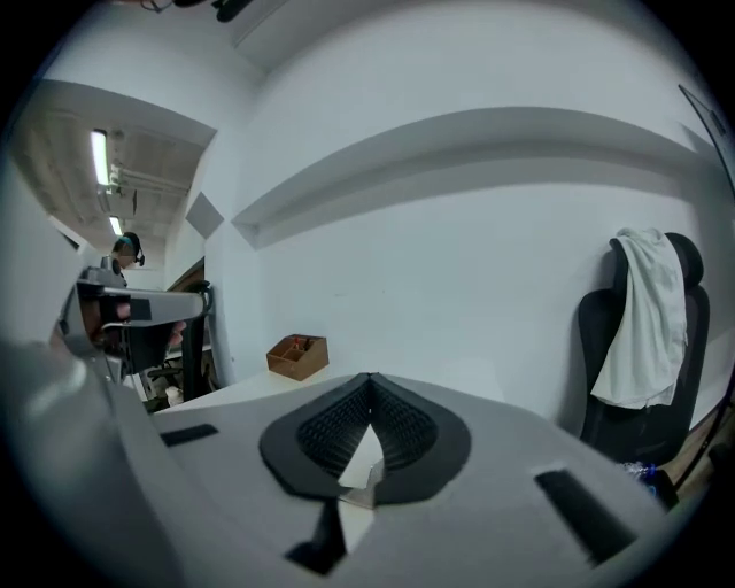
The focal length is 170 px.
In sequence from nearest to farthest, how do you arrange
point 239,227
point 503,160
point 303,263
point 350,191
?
point 503,160
point 350,191
point 303,263
point 239,227

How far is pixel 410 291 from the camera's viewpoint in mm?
525

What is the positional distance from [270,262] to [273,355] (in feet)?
1.542

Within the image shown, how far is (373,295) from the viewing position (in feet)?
1.901

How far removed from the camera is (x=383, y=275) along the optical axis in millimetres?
562

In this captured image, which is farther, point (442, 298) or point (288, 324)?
point (288, 324)

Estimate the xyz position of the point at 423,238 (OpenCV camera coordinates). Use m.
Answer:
(0.165, -0.159, 0.501)

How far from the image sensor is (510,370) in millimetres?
400

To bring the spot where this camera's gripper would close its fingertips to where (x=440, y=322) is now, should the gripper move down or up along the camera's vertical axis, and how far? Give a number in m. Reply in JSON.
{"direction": "down", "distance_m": 0.041}

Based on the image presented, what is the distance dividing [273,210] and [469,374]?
3.477ft

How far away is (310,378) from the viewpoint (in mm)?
556

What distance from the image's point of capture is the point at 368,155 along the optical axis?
46.9cm

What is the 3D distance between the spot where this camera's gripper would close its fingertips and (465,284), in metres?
0.454

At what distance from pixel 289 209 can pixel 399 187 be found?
0.531 meters

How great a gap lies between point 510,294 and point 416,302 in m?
0.274

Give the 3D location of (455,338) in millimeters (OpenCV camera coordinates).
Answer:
(256, 141, 472)

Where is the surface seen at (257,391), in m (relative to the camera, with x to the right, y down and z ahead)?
(-0.360, 0.327, 0.460)

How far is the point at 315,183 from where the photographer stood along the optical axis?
591mm

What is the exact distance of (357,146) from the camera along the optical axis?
0.426 meters

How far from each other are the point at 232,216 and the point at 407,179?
34.26 inches

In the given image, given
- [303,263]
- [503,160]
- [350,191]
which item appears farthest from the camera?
[303,263]

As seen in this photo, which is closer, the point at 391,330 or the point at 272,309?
the point at 391,330

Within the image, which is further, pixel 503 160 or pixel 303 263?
pixel 303 263

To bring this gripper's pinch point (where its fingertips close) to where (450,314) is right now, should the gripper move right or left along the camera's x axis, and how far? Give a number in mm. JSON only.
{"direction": "right", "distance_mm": 246}

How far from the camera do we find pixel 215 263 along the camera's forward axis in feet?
2.531

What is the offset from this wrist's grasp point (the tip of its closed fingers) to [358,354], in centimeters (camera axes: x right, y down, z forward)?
(-2.9, 18.1, 50.6)

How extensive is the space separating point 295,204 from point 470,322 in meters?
0.846
